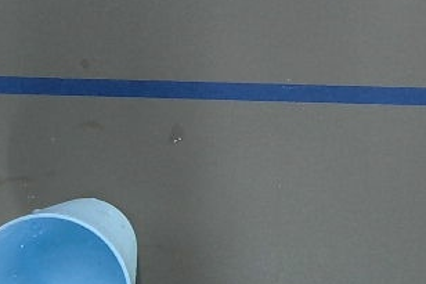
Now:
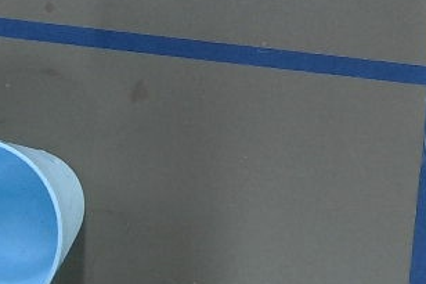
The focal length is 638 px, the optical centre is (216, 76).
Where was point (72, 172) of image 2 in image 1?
[124, 217]
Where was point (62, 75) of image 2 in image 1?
[103, 126]
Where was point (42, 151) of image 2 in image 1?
[94, 202]
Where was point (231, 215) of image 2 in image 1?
[271, 240]
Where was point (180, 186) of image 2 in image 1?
[222, 218]
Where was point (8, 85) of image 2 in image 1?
[54, 139]
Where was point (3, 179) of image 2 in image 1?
[60, 227]
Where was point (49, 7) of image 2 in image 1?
[84, 63]
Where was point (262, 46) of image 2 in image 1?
[286, 82]
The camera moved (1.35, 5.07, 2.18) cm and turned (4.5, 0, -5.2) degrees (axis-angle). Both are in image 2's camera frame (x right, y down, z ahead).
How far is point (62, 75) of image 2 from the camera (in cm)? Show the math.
In image 1: (103, 126)
Lens distortion: small
With the camera's turn undone = (103, 126) rotated by (-4.5, 0, 5.2) degrees = (96, 166)
Disparity in y = 166 - 75 = 91 px
Pixels from centre = 166 - 76 = 90 px
Depth = (focal length * move down - pixels from centre * move ahead) / disparity = (638 * 5.07 - 90 * 2.18) / 91 = (3234.66 - 196.2) / 91 = 3038.46 / 91 = 33.4 cm
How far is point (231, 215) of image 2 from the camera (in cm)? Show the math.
In image 1: (271, 240)
Lens distortion: small
With the camera's turn undone = (271, 240) rotated by (-4.5, 0, 5.2) degrees = (255, 299)
Disparity in y = 299 - 215 = 84 px
Pixels from centre = 299 - 76 = 223 px
Depth = (focal length * move down - pixels from centre * move ahead) / disparity = (638 * 5.07 - 223 * 2.18) / 84 = (3234.66 - 486.14) / 84 = 2748.52 / 84 = 32.7 cm
